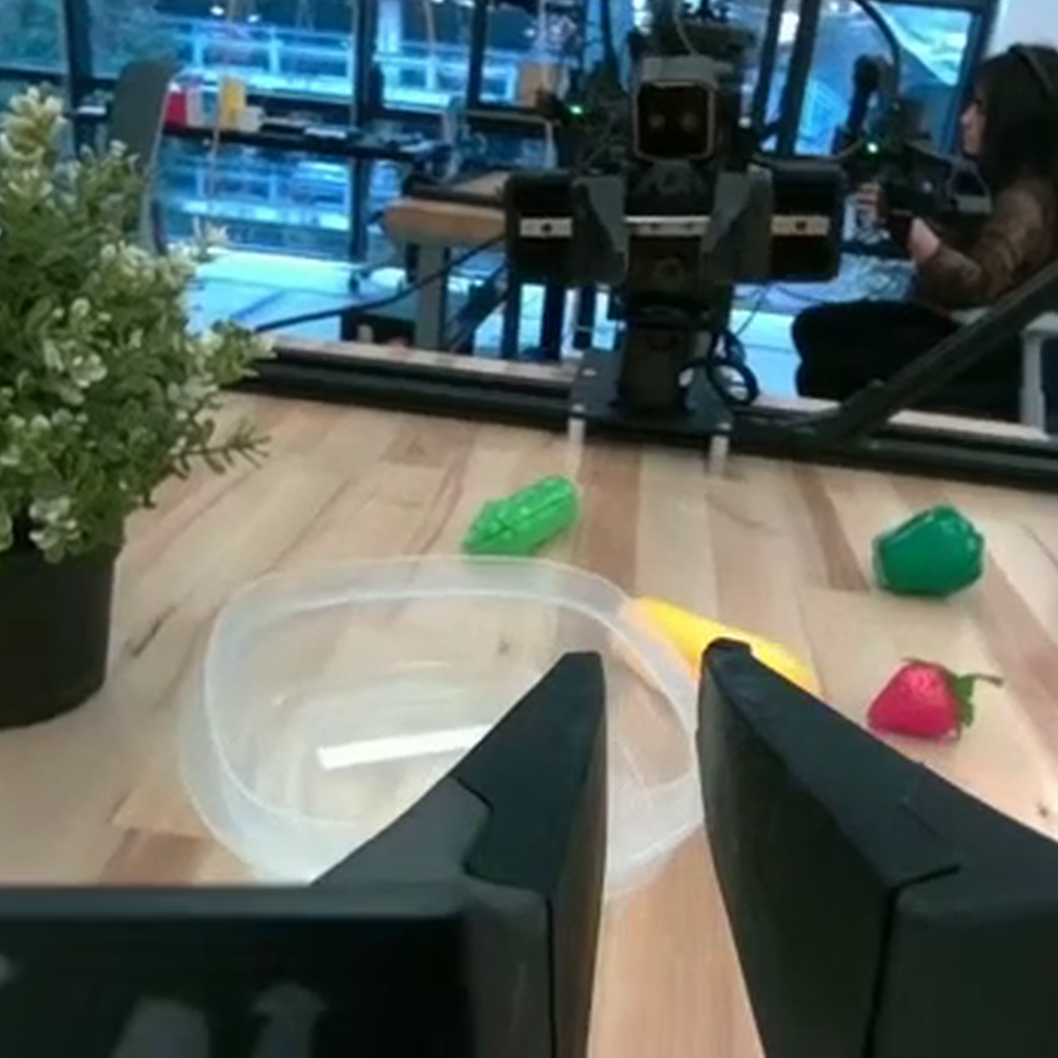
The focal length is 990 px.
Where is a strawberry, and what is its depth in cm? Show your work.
Pixel: (925, 702)
Endpoints: (883, 691), (975, 714)
Span in the image = √((975 - 883)² + (714 - 691)²) = 95 px
Real span ≈ 3.9 cm
Distance = focal length × real span / span in the image = 990 × 3.9 / 95 = 40.6 cm
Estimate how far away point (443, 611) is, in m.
0.429
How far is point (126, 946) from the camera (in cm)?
3.6
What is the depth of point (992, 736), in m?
0.437
